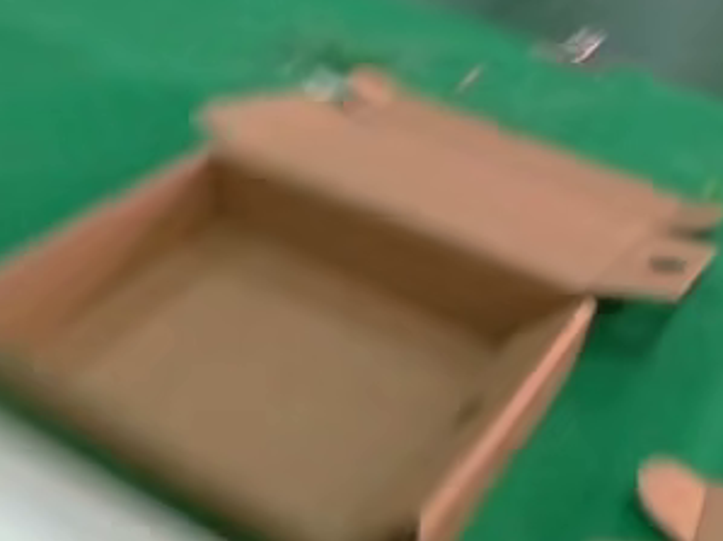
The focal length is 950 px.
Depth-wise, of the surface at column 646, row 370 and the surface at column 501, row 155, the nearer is the surface at column 646, row 370.
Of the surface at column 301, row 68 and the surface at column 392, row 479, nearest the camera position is the surface at column 392, row 479.
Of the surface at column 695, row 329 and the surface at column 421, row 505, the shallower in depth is the surface at column 421, row 505.
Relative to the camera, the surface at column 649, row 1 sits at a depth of 3.025 metres.
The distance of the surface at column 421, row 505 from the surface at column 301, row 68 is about 0.485 metres.
